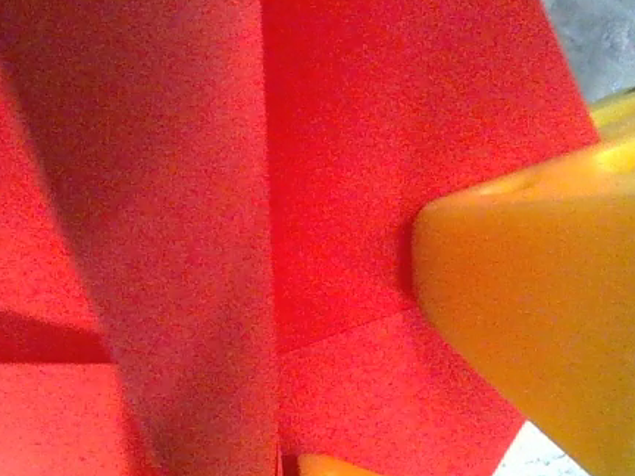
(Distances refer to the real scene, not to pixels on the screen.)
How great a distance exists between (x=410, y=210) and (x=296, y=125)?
21mm

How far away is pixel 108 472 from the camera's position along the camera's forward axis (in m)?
0.08

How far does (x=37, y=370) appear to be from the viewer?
0.07 m

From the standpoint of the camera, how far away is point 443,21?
8.5 cm

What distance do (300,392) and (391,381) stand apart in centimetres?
1.6

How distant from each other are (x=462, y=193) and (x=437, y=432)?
47 millimetres

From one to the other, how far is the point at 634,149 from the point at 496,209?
0.052ft

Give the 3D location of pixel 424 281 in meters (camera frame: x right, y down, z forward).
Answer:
(0.015, 0.006, 0.083)

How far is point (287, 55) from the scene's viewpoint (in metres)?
0.08

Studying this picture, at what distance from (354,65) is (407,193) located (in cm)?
2.0

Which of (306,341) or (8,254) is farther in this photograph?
(306,341)

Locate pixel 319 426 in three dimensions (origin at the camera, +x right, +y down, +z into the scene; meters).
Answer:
(0.000, 0.030, 0.091)

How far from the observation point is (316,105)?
8.2cm

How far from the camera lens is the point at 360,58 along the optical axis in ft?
0.27

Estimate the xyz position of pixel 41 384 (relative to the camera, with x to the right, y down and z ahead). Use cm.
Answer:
(-3.5, 1.9, 7.0)

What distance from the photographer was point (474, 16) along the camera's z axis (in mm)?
87

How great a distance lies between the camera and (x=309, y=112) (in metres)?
0.08

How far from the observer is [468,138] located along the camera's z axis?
3.42 inches

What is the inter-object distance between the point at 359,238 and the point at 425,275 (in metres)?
0.01
